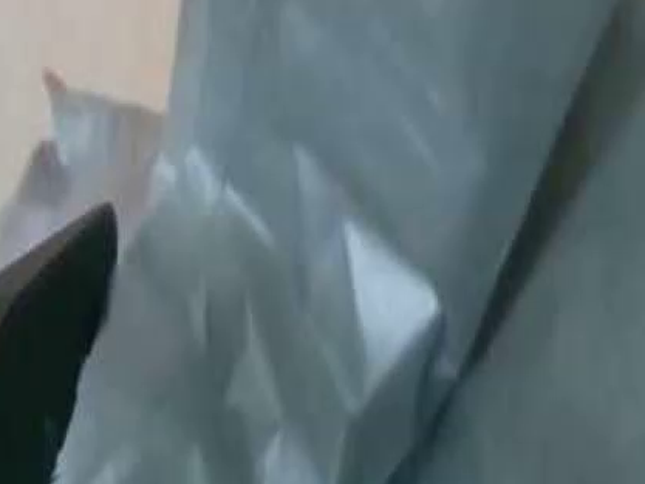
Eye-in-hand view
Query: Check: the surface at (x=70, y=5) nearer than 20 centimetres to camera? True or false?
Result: False.
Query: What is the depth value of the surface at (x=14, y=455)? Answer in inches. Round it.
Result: 4 inches.
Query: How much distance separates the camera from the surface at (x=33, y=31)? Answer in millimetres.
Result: 441 millimetres.
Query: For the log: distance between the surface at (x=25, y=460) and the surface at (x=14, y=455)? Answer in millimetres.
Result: 3 millimetres.
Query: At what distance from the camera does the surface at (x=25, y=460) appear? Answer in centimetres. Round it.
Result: 10 centimetres.
